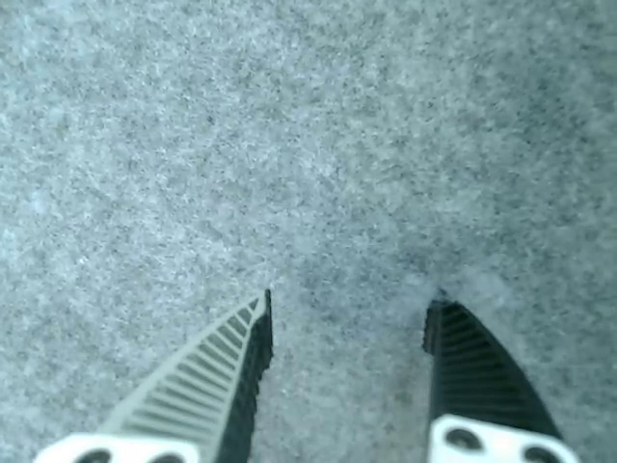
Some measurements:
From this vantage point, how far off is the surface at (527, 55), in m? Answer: 0.132m
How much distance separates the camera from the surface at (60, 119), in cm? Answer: 14.3cm
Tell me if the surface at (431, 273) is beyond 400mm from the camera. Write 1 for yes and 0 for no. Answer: 0
